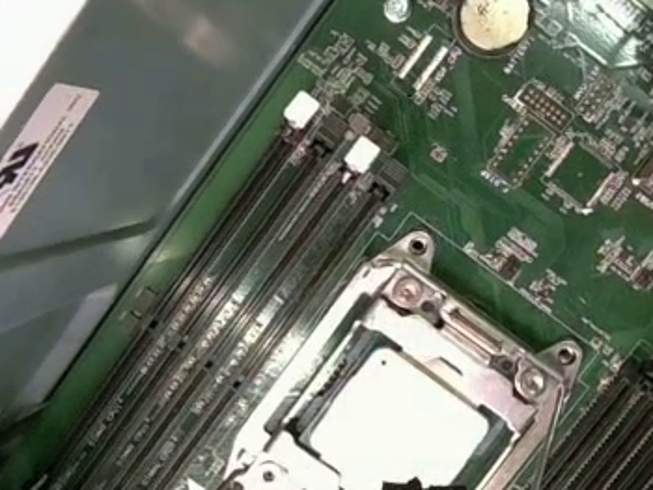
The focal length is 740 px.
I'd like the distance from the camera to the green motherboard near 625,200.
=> Roughly 8.4 inches.
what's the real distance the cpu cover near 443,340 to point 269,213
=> Roughly 2.5 inches.
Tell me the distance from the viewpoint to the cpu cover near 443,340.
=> Roughly 8.5 inches.
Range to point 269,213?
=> Roughly 8.6 inches.
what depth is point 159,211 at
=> Roughly 8.4 inches.
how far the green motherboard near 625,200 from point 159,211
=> Roughly 5.3 inches.
